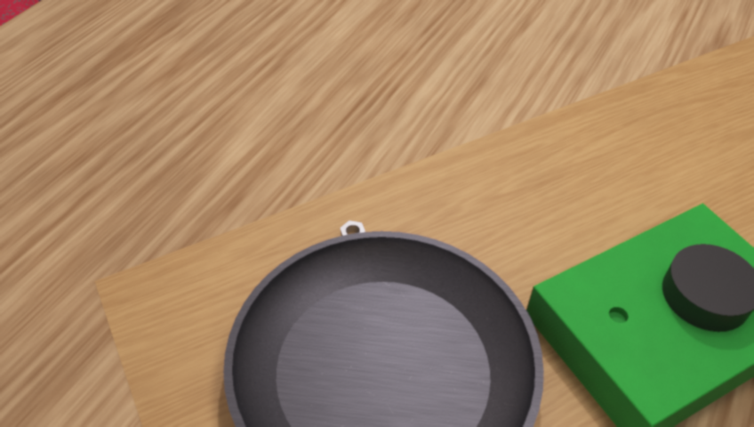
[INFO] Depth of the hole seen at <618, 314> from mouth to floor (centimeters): 0.5
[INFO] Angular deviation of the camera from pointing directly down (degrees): 41
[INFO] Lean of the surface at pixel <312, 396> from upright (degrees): 90
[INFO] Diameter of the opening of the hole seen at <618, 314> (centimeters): 1.0
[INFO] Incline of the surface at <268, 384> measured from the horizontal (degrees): 27
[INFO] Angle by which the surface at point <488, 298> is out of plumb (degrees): 52
